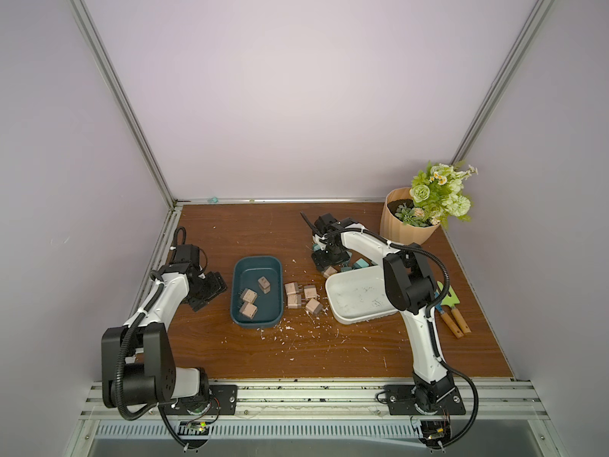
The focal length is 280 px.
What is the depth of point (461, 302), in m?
0.916
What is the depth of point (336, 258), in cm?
89.9
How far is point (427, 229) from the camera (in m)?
0.930
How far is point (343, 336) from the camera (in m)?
0.854
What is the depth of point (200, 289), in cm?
74.7
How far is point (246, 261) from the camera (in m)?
0.965
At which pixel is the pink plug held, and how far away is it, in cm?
(248, 294), 91.6 cm
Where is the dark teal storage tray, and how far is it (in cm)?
(247, 270), 99.5 cm
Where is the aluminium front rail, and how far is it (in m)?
(500, 400), 0.757 m
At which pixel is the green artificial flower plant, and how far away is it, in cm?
(436, 193), 87.1 cm
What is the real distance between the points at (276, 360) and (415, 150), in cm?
90.0
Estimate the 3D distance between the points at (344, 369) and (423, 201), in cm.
56.7
